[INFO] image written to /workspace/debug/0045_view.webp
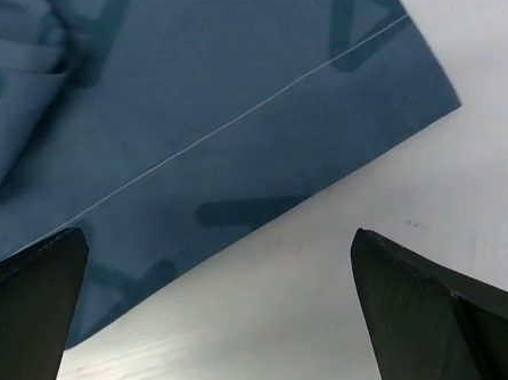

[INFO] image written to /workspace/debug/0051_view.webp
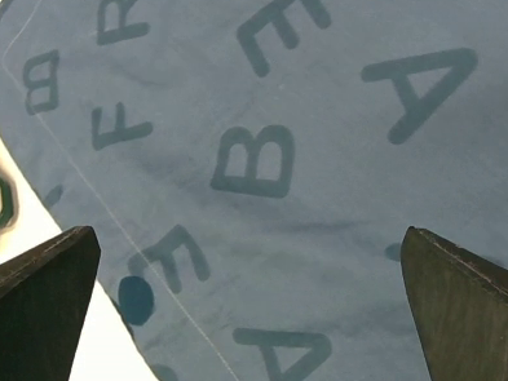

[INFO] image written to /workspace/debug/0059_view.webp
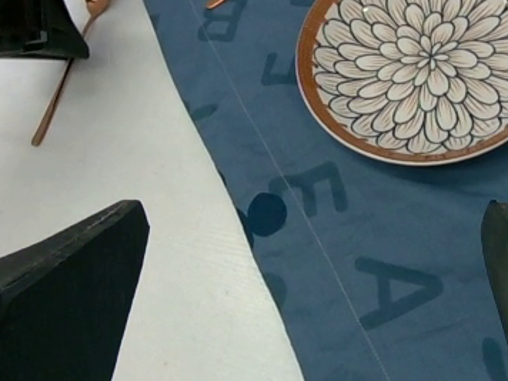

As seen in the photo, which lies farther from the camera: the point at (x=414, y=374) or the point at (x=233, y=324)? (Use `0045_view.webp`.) point at (x=233, y=324)
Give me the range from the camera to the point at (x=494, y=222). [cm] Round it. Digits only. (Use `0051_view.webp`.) 25
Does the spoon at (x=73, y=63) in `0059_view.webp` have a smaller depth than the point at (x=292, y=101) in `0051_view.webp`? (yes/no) no
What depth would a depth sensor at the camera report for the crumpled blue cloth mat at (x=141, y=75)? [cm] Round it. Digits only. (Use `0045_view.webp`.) 20
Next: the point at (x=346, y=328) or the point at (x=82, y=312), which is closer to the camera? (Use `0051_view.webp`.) point at (x=82, y=312)
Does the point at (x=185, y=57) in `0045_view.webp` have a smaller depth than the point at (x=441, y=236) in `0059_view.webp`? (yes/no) yes
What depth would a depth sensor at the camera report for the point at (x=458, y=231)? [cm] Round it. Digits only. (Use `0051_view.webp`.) 26
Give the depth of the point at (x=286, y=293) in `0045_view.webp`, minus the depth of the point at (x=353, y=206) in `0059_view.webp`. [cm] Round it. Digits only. -20
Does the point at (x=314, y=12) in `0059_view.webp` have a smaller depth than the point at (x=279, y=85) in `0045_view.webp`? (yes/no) no
